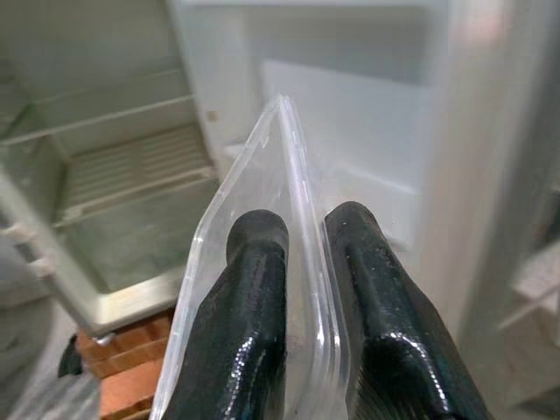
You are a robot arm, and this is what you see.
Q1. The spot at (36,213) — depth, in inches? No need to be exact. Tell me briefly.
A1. It's 24 inches away.

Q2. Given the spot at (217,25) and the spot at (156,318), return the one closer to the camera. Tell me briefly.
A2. That's the spot at (217,25).

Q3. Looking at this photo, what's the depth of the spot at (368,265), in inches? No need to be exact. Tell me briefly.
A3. Around 3 inches.

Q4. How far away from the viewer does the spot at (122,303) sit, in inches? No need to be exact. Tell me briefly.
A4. Roughly 31 inches.

